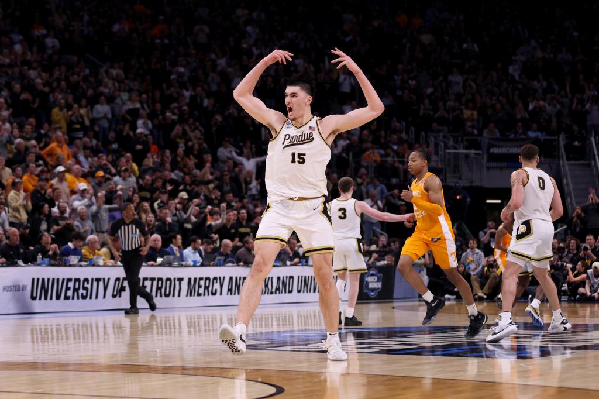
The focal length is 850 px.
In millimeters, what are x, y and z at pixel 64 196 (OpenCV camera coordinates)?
(-5065, -57, 18328)

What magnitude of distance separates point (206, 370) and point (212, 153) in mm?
17623

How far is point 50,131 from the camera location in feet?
66.7

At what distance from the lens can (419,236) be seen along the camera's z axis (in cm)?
1103

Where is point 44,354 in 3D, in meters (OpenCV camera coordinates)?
(-2.63, 1.60, 8.79)

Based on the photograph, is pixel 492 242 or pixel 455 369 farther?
pixel 492 242

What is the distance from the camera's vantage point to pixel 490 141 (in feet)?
86.5

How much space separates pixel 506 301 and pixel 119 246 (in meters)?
10.1

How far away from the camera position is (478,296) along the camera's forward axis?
70.1ft

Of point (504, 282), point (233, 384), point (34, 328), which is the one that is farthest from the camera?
point (34, 328)

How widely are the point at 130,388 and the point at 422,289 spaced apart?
575cm

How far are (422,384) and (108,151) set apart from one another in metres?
16.1

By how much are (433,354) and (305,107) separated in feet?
8.75

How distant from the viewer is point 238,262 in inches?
786

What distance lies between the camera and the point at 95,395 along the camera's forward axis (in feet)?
18.6

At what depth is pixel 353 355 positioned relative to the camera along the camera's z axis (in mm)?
8195

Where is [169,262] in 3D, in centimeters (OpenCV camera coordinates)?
(-278, 135, 1827)

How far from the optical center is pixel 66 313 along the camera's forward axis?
53.8ft

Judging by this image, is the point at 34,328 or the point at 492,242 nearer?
the point at 34,328

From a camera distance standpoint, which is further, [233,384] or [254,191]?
[254,191]

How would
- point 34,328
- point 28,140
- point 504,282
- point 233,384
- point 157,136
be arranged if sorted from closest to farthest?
1. point 233,384
2. point 504,282
3. point 34,328
4. point 28,140
5. point 157,136

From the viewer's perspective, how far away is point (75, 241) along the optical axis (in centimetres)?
1688

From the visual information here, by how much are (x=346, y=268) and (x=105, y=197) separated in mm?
7760
